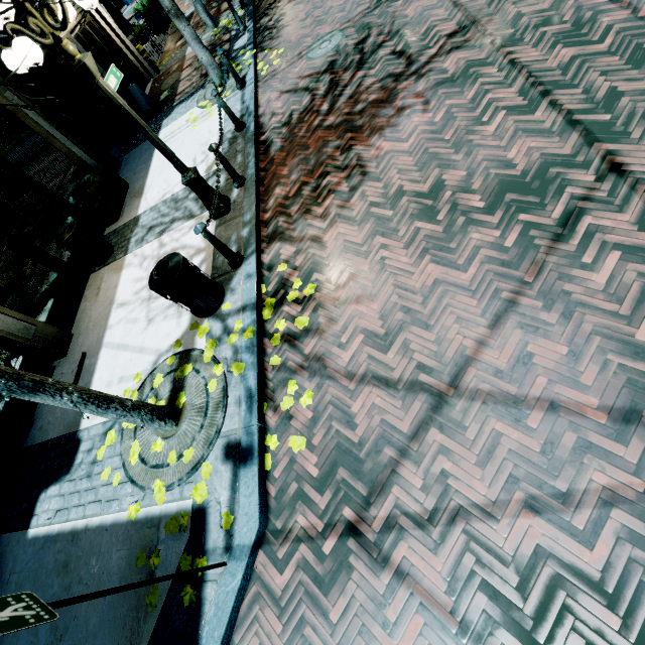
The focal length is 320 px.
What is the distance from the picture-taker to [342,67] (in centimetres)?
672

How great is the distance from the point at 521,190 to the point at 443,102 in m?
2.24

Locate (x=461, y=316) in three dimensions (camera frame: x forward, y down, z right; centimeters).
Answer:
(333, -6, 143)

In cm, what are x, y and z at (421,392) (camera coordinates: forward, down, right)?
(318, 69, 98)

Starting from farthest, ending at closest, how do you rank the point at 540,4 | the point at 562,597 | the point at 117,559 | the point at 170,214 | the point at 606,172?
the point at 170,214
the point at 540,4
the point at 117,559
the point at 606,172
the point at 562,597

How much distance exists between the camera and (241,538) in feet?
10.4

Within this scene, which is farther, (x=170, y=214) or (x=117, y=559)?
(x=170, y=214)

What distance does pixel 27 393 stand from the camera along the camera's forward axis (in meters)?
2.88

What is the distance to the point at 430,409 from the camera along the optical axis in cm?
307

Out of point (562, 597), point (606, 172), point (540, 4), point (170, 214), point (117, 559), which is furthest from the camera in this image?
point (170, 214)

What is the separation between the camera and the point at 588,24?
169 inches

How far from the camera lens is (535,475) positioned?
99.4 inches

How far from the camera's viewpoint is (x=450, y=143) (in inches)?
175

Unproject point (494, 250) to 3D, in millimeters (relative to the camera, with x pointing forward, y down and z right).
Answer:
(3484, -779, 1857)

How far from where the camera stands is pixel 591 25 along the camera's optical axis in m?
4.25

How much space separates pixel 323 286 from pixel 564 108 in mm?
3607

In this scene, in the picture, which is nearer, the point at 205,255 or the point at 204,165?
the point at 205,255

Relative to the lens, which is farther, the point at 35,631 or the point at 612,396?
the point at 35,631

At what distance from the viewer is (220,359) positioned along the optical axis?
4391 millimetres

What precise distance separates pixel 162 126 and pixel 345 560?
11657 mm

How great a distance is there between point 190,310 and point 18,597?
3.55 metres

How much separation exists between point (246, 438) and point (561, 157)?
4746mm

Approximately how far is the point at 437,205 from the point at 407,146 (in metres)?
1.35
